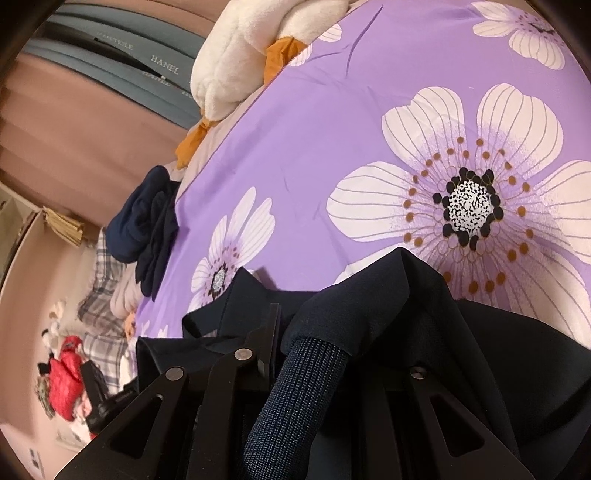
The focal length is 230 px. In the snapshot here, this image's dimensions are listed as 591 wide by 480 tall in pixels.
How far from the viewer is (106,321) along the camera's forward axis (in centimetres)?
81.6

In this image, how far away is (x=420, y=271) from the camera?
0.317 ft

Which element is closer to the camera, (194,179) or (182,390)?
(182,390)

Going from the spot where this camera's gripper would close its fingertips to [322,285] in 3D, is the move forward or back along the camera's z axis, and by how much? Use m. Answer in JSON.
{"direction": "forward", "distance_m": 0.040}

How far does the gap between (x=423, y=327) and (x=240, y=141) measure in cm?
40.2

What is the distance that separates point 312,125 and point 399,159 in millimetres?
161

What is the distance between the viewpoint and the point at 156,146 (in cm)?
98.0

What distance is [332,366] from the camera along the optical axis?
2.56 inches

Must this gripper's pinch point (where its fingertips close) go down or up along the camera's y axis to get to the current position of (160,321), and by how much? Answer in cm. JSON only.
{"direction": "down", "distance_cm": 13.2}

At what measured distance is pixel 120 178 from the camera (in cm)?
105.0

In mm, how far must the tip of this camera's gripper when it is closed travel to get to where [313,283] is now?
51

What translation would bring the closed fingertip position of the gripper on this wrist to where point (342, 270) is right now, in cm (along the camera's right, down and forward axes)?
(3.3, -2.4, 3.1)

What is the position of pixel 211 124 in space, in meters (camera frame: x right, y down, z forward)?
(-0.216, -0.335, 0.498)

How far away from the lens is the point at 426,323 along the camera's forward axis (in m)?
0.09

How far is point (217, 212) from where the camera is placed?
0.41 metres

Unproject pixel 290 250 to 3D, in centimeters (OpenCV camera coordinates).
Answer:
(-0.4, -0.3, 21.2)

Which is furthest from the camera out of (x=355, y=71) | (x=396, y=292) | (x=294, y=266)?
(x=355, y=71)

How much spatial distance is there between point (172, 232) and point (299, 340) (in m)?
0.49

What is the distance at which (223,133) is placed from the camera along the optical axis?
41.0cm

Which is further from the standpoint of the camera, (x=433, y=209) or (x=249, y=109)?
(x=249, y=109)

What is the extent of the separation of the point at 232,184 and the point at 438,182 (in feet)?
1.19

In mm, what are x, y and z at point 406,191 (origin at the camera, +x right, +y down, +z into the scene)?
(78, -43, 140)

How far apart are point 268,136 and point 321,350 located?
1.211ft

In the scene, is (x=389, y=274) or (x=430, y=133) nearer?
(x=389, y=274)

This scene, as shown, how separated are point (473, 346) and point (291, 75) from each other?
415mm

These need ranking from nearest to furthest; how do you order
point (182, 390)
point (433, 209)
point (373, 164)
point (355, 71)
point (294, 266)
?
point (182, 390) < point (433, 209) < point (373, 164) < point (294, 266) < point (355, 71)

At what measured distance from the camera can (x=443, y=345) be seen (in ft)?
0.26
